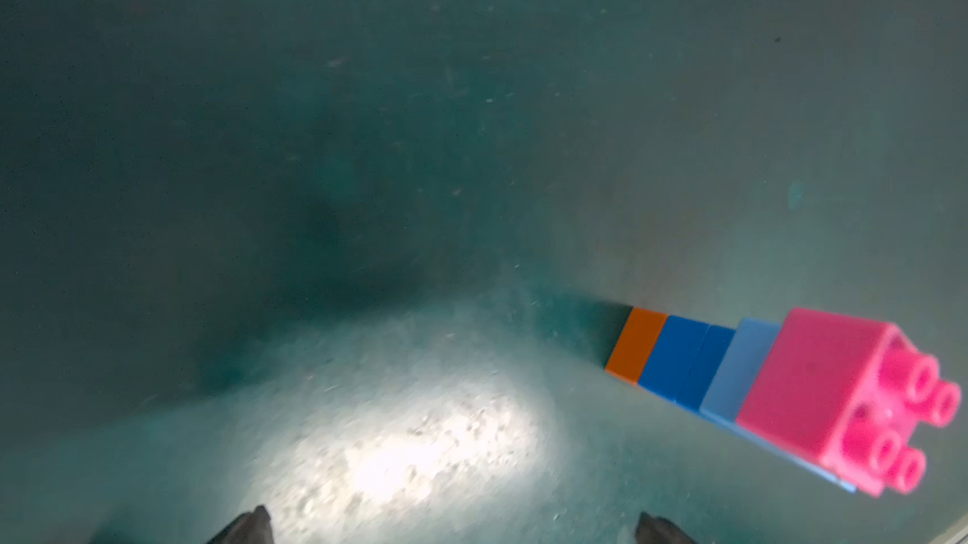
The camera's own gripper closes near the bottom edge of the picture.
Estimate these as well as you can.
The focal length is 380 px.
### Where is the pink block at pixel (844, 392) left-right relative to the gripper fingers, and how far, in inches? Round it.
Laterally, the pink block at pixel (844, 392) lies away from the gripper tips by 3 in to the right.

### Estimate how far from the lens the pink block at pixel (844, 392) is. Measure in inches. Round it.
From the lens, the pink block at pixel (844, 392) is about 3 in away.

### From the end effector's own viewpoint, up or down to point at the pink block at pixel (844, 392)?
To point straight at the pink block at pixel (844, 392), the robot's hand shifts in its camera picture up.

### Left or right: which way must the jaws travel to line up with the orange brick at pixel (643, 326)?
In the photo, the orange brick at pixel (643, 326) is found to the right of the gripper.

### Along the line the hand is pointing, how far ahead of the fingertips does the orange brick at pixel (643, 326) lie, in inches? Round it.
Looking down the gripper's axis, the fingertips are behind the orange brick at pixel (643, 326) by 3 in.

